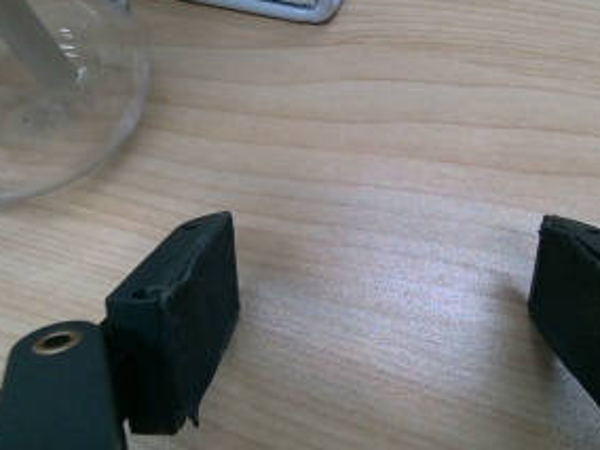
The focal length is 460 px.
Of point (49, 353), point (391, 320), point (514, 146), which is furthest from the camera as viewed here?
point (514, 146)

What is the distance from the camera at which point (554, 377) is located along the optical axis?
0.09 metres

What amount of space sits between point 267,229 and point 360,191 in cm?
2.6

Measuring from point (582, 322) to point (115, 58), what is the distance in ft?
0.49

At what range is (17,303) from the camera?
4.47 inches

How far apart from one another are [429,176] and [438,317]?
0.04 meters

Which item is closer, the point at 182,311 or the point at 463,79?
the point at 182,311

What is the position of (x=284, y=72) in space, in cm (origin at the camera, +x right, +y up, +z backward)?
(-0.4, 4.7, -14.3)

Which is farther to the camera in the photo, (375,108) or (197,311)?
(375,108)

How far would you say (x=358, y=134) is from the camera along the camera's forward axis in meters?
0.13

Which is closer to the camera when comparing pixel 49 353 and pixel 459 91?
pixel 49 353

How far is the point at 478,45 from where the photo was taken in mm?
143

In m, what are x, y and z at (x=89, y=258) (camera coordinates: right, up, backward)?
(-0.051, -0.008, -0.117)

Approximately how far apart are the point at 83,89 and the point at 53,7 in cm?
4.3

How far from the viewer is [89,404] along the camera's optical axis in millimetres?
55

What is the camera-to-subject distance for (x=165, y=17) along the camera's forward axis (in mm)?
159

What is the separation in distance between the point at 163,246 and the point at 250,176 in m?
0.05

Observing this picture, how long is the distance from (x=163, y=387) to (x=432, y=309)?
0.06 metres

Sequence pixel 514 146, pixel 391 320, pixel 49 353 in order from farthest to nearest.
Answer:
1. pixel 514 146
2. pixel 391 320
3. pixel 49 353

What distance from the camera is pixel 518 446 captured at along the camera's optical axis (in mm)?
88

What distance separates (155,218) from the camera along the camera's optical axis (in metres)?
0.12

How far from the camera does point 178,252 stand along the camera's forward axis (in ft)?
0.26

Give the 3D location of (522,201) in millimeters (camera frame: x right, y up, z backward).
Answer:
(58, 6, -115)
